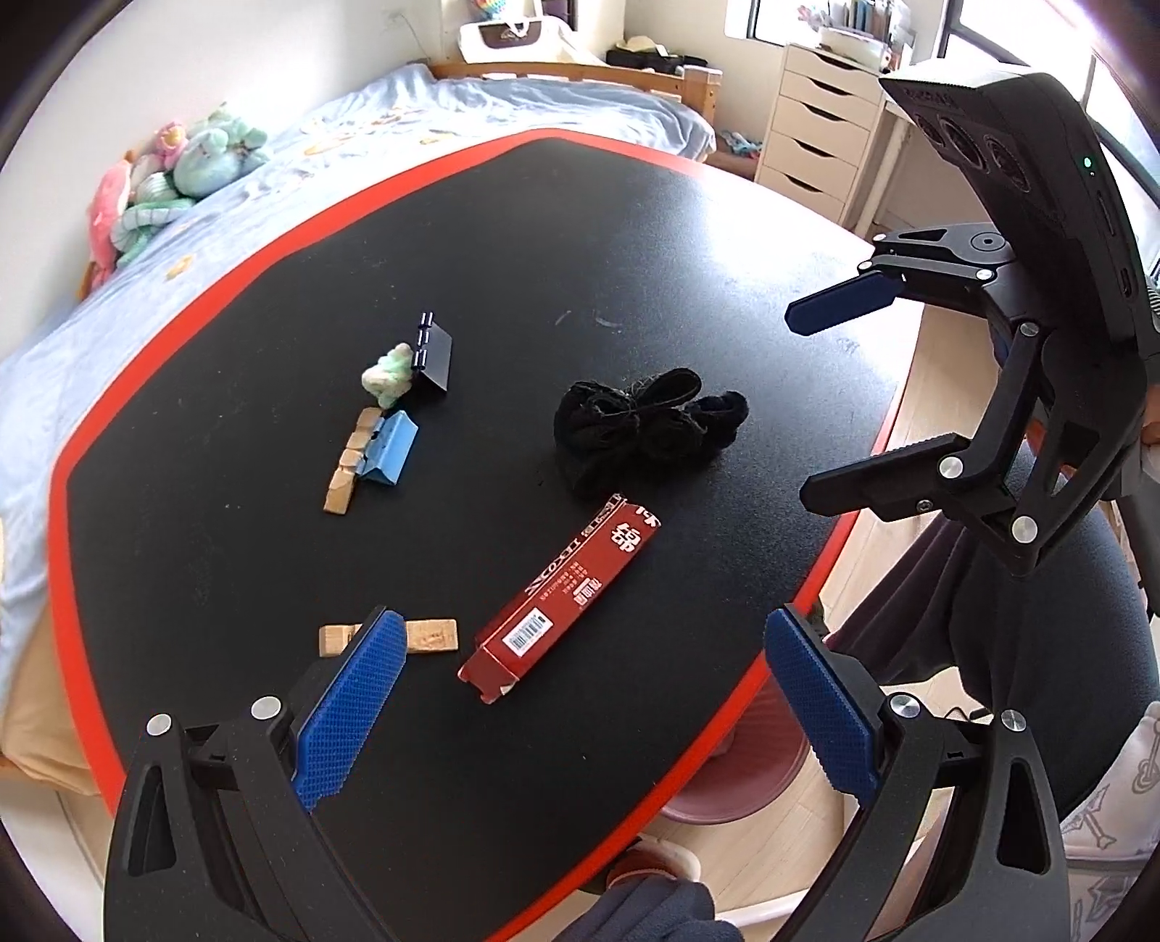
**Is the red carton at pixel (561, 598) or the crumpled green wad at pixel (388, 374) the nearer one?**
red carton

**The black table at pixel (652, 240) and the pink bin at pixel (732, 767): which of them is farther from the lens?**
pink bin

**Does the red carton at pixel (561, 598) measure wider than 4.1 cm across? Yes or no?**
no

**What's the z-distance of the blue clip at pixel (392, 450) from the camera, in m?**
0.185

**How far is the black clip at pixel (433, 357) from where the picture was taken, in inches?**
8.1

